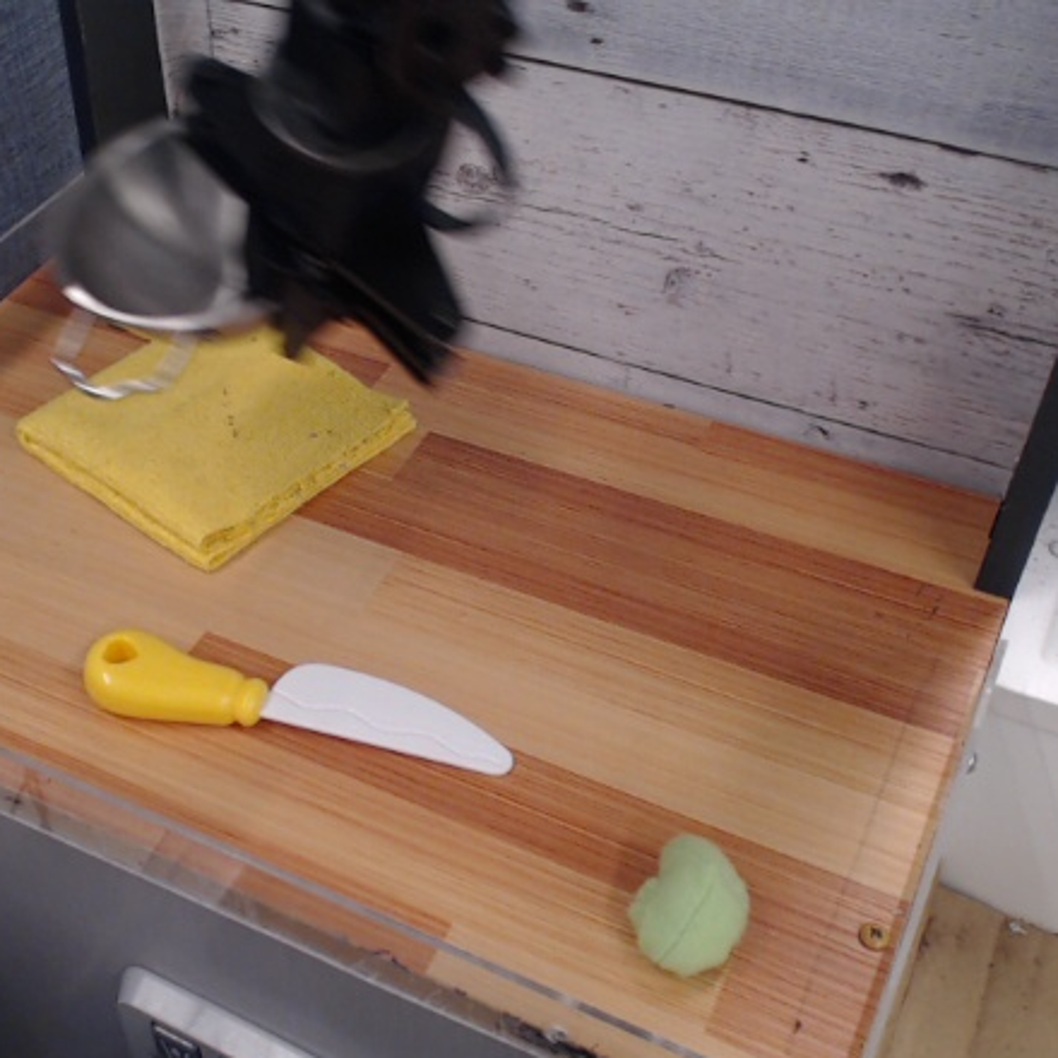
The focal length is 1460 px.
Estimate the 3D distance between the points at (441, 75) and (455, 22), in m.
0.018
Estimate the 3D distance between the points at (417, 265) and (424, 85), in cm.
6.9
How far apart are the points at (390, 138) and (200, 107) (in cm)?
7.3
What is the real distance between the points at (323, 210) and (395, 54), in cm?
7.2
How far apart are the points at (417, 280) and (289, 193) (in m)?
0.040
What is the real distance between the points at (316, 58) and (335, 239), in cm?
6.2
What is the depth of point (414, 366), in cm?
40.5
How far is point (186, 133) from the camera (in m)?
0.413
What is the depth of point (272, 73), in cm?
34.4
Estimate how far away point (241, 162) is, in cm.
38.8
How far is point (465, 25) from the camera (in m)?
0.310
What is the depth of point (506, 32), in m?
0.326
